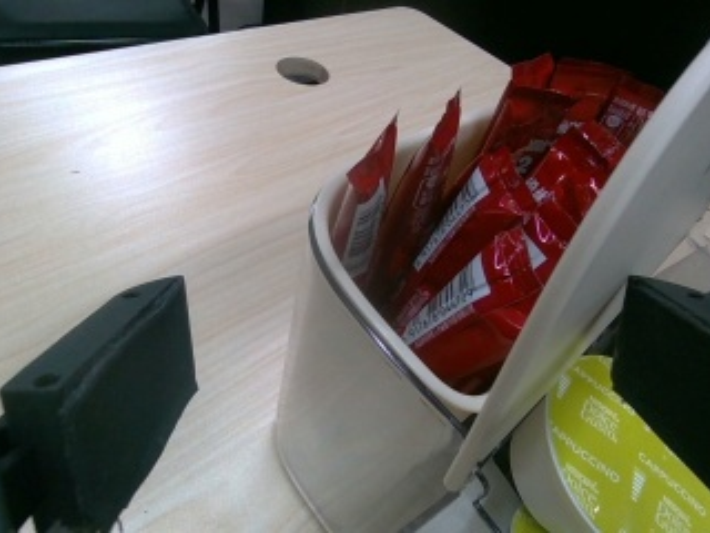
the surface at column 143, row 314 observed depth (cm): 7.8
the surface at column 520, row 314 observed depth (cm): 10.5
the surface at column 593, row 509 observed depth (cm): 11.3
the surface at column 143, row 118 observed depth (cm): 34.8
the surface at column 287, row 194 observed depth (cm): 33.0
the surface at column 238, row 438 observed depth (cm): 21.6
